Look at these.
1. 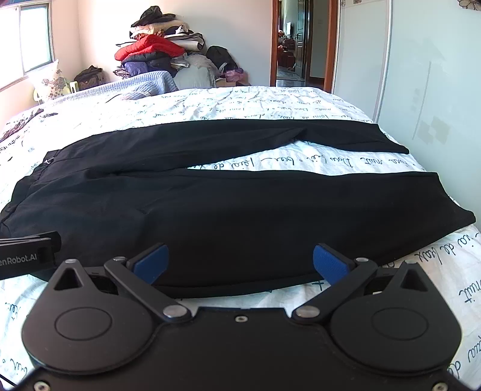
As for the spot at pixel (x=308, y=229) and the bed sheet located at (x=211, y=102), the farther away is the bed sheet located at (x=211, y=102).
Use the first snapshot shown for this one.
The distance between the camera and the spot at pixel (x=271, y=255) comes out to 0.189 metres.
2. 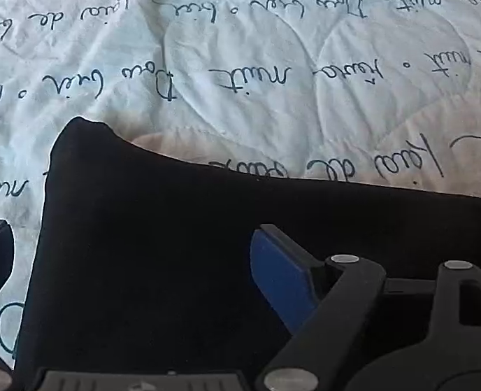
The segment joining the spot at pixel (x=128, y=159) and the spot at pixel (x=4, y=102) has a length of 0.090 metres.
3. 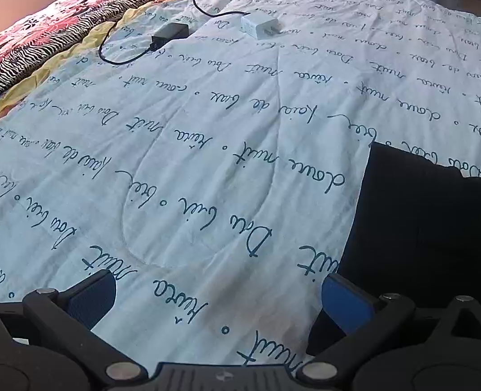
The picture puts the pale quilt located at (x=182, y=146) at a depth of 0.293 metres.
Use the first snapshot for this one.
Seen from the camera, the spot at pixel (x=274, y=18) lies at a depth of 1.977 metres.
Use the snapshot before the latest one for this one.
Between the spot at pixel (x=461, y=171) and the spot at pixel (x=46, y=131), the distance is 0.209 metres.
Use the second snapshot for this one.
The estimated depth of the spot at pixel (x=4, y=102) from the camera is 0.254 metres.
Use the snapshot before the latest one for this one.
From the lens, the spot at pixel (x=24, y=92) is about 0.259 metres away.
